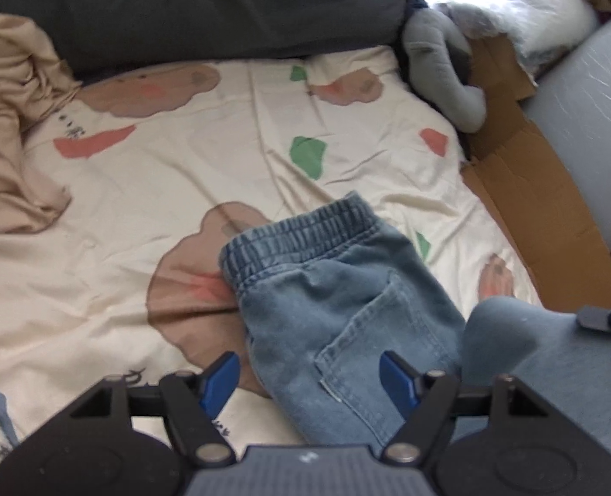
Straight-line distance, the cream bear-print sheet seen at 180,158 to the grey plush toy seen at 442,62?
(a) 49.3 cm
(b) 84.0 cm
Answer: a
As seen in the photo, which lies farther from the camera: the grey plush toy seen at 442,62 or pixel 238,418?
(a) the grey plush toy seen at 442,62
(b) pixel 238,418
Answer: a
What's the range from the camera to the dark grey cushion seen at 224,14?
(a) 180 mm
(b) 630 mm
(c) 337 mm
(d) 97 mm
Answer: c
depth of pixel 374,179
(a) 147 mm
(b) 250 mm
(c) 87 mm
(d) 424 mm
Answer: d
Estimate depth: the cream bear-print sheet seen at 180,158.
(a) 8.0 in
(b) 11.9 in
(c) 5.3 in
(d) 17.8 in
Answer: b
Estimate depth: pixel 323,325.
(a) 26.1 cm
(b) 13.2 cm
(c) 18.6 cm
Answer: a
